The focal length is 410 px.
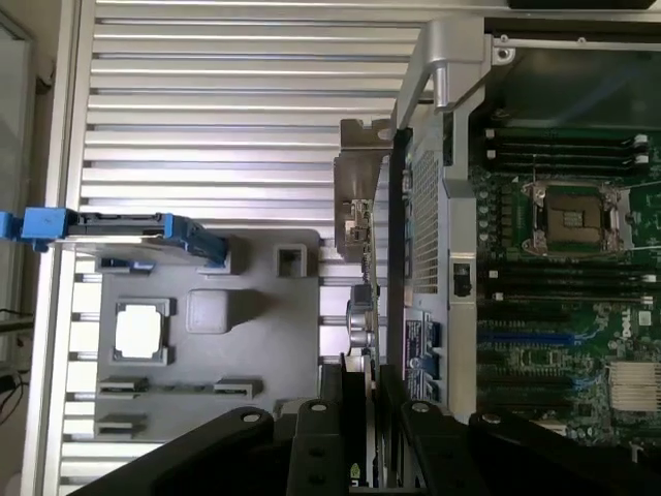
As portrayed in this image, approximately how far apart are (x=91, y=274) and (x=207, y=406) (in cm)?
18.2

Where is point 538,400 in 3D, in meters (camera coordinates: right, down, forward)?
(0.197, 0.139, 0.380)

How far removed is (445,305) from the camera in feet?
0.817

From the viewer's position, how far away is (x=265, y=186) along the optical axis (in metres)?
0.427

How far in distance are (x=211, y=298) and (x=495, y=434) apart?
212 millimetres

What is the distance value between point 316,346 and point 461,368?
0.630 ft

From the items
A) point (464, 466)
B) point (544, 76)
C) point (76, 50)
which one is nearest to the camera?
point (464, 466)

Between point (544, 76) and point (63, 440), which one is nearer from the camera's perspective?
point (544, 76)

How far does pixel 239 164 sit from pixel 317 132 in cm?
9.0

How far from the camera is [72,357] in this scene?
0.411m

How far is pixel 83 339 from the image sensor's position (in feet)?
1.347

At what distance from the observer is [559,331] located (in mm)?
386

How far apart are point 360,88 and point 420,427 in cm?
40.3

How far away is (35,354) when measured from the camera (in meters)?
0.409

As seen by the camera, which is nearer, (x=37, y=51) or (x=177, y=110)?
(x=177, y=110)

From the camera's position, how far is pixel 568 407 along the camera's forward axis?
0.379 m

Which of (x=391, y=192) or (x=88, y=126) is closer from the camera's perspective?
(x=391, y=192)

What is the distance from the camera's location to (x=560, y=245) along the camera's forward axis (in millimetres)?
393

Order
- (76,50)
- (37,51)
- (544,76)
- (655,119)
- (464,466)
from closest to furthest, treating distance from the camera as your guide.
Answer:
(464,466) < (544,76) < (655,119) < (76,50) < (37,51)

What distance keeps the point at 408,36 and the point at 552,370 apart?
0.373 meters

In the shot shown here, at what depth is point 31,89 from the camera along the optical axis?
3.972ft

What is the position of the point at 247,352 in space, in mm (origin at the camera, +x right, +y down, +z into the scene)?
(-82, 100, 404)

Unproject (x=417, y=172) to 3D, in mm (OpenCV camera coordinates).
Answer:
(76, -69, 349)
